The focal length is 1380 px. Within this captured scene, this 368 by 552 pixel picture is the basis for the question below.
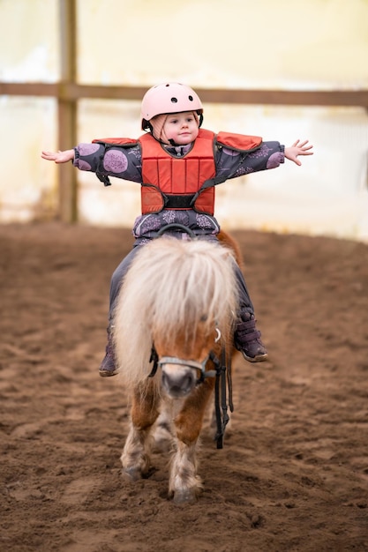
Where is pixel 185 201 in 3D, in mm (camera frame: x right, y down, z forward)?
(8, -332, 6133)

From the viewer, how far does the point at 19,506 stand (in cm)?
598

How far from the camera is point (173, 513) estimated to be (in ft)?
19.3

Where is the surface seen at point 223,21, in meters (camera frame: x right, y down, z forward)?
(0.51, -3.25, 17.58)

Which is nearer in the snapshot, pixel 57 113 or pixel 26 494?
pixel 26 494

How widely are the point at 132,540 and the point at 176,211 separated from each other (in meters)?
1.53

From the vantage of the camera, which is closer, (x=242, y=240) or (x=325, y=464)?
(x=325, y=464)

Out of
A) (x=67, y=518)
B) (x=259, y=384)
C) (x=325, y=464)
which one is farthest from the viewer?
(x=259, y=384)

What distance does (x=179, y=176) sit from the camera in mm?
6047

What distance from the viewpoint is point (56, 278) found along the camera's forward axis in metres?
14.2

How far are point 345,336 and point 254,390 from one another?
2.07 metres

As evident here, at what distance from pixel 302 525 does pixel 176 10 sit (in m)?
12.9

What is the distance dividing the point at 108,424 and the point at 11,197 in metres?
11.8

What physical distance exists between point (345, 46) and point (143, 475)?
11031mm

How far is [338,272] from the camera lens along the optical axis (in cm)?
1446

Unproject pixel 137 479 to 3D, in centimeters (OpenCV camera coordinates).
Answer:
(-22, 96, 653)

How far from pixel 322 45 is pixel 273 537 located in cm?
1215

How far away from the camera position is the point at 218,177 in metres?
6.18

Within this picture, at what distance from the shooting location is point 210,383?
20.1ft

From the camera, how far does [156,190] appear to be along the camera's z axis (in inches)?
240

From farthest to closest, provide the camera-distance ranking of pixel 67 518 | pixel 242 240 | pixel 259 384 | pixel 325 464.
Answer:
pixel 242 240 → pixel 259 384 → pixel 325 464 → pixel 67 518

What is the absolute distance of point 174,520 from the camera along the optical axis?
227 inches

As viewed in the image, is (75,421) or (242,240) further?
(242,240)
